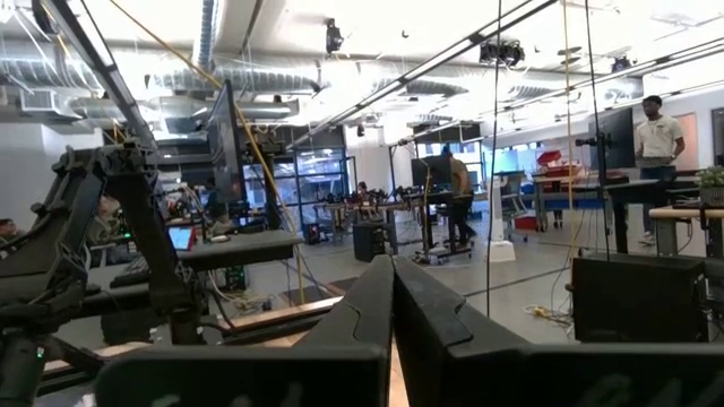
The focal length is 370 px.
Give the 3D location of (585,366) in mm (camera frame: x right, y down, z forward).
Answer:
(22, 16, 36)

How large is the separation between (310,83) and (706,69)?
5171mm

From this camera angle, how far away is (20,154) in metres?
4.616

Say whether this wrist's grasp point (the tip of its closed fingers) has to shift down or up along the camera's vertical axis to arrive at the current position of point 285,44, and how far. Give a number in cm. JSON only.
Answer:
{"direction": "up", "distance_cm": 201.9}

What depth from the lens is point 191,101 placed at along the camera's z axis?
16.719 ft

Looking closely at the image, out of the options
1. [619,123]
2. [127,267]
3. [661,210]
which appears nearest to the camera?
[127,267]

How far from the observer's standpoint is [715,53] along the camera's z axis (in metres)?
4.644

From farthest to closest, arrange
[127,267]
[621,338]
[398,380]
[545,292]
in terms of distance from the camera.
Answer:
[545,292]
[621,338]
[127,267]
[398,380]

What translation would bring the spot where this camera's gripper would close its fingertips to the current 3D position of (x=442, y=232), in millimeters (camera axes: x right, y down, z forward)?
(1181, 344, 5066)

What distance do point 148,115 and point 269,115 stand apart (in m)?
1.612

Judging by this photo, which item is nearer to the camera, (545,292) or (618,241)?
(618,241)

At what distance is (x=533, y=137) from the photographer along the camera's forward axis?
5414mm

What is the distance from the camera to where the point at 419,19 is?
4172 millimetres

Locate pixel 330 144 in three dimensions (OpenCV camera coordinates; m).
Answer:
(-0.422, -0.965, 5.684)

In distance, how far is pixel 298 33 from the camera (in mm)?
4284

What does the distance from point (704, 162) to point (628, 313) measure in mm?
4120

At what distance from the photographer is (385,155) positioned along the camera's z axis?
18.843 ft

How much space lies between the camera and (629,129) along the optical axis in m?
2.544

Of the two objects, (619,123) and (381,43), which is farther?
(381,43)

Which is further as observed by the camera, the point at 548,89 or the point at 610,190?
the point at 548,89

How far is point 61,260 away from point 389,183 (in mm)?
5378

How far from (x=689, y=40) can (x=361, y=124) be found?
14.769 ft

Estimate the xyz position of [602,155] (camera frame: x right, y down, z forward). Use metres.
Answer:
(1.797, -0.377, 2.680)

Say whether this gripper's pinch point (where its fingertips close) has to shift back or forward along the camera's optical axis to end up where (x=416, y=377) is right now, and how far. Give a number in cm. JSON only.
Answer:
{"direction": "back", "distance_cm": 3.1}

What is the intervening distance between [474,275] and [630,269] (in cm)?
218.3

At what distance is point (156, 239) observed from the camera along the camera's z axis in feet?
2.030

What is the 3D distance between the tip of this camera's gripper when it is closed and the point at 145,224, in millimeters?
611
